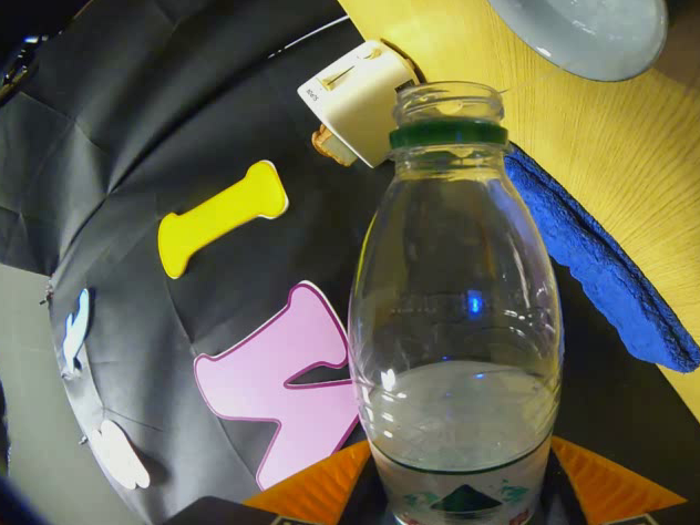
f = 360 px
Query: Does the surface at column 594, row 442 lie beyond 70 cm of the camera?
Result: no
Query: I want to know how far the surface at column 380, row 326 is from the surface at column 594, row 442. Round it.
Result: Around 45 cm.
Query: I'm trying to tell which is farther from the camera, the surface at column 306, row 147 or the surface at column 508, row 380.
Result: It's the surface at column 306, row 147.
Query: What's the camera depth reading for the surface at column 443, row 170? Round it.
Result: Roughly 8 cm.
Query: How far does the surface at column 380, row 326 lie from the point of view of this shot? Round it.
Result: 8 cm.
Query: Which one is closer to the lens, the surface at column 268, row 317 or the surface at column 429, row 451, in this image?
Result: The surface at column 429, row 451 is closer to the camera.
